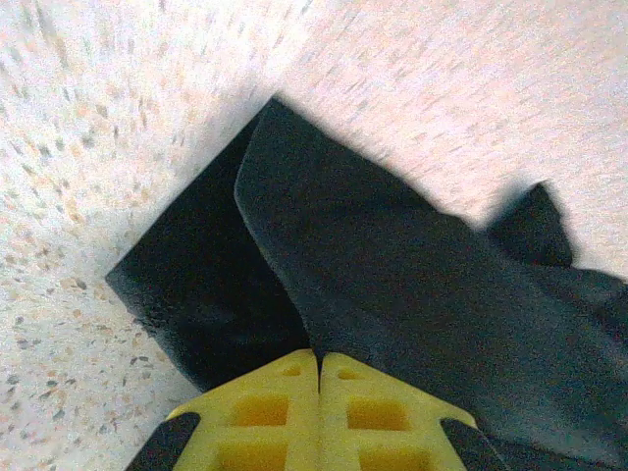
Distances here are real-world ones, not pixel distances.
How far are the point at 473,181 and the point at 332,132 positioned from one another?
0.299 ft

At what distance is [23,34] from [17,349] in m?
0.096

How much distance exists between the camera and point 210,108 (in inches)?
5.63

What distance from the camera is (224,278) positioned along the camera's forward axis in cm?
13.8

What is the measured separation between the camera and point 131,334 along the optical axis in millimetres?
128

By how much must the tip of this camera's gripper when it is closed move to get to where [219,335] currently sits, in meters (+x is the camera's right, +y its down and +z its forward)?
(-0.034, 0.001, 0.041)

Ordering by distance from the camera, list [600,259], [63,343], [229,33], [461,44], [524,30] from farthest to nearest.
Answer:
[600,259]
[524,30]
[461,44]
[229,33]
[63,343]

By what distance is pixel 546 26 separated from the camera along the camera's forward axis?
246 mm

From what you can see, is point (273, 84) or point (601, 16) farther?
point (601, 16)

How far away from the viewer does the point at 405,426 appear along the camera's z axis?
0.066 m

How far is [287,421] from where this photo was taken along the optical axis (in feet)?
0.204

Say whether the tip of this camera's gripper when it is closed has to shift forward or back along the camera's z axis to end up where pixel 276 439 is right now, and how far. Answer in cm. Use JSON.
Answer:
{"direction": "back", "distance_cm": 3.5}

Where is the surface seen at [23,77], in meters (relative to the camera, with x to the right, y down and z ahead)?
(-0.089, -0.049, 0.116)

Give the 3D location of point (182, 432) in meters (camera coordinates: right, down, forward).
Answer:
(-0.020, 0.030, 0.058)

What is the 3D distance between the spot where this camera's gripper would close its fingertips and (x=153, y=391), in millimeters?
71

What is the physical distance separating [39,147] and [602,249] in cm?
33.3

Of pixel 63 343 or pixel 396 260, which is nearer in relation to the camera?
pixel 63 343

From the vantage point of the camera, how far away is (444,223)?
18.4 cm

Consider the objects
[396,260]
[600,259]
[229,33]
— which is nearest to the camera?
[229,33]

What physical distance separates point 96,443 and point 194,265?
0.065 meters

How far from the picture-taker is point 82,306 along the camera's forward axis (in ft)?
0.400

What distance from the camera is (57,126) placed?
120mm

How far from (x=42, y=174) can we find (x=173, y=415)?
0.095m

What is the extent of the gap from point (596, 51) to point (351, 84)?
0.222m

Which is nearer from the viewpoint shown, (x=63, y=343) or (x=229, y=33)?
(x=63, y=343)

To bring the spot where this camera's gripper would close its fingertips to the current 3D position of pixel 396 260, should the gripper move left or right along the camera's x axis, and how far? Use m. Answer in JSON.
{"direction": "right", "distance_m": 0.036}

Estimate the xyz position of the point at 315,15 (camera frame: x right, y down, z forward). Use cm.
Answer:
(0.1, -9.6, 16.5)
